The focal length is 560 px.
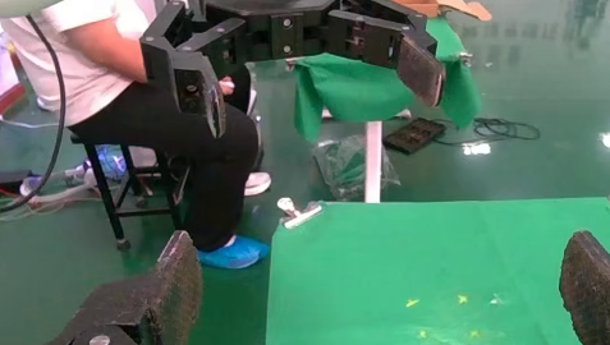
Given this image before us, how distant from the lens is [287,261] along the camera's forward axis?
80.6cm

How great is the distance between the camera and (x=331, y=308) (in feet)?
2.364

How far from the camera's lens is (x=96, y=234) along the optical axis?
2.001 m

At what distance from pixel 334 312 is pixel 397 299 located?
0.087m

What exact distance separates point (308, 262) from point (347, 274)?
61mm

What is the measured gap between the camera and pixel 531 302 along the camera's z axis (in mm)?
709

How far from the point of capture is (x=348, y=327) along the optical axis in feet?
2.270

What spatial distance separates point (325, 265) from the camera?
31.34 inches

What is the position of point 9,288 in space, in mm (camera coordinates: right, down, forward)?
(-919, 364, 1776)

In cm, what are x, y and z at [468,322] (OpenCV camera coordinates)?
(20.8, 19.1, 68.6)

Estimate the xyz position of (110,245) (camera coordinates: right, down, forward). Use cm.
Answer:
(-66.1, 25.4, 193.9)

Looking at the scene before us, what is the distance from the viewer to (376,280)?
76.6cm

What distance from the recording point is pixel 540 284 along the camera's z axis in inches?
29.18

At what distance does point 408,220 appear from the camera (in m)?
0.884
